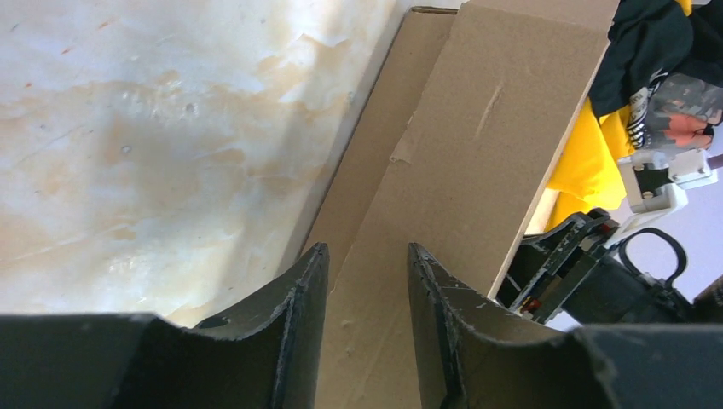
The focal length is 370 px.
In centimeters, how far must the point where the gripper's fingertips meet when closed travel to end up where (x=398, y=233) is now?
1.6

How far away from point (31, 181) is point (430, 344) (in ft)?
0.380

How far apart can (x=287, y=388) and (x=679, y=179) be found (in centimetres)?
27.7

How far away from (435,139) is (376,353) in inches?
3.66

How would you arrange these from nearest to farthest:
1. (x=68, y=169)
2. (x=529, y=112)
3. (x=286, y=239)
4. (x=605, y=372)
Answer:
(x=605, y=372)
(x=68, y=169)
(x=529, y=112)
(x=286, y=239)

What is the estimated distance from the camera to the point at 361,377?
0.156 m

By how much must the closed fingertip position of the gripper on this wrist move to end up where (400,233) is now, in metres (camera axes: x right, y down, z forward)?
(0.014, -0.007, 0.006)

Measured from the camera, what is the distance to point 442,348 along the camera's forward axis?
0.076 meters

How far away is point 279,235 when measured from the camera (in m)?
0.178

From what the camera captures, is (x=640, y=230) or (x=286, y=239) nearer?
(x=286, y=239)

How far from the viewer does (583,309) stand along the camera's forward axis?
0.888ft

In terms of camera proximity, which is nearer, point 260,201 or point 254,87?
point 254,87

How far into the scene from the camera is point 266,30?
0.136 metres

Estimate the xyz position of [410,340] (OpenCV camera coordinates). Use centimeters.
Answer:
(1.8, 5.5, 14.9)

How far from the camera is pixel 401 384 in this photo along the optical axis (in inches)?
5.87

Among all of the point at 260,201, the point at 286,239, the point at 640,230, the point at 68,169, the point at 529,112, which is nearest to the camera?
the point at 68,169

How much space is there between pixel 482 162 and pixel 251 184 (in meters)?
0.095

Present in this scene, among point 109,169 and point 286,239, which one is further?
point 286,239

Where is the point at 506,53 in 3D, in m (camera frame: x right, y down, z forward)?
(0.055, -0.060, 0.145)

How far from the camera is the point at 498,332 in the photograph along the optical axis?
2.52 inches

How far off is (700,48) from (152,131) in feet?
2.613

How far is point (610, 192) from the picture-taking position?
1.714ft

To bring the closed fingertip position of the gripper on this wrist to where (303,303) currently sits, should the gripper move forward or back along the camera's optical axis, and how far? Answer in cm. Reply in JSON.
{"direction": "back", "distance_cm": 6.0}

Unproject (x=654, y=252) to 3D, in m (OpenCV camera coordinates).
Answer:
(0.520, 0.087, 0.660)

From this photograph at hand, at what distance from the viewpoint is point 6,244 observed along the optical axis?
101 millimetres

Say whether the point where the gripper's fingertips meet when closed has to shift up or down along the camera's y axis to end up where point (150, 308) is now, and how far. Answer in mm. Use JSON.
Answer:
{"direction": "down", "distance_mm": 20}

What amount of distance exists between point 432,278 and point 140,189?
3.92 inches
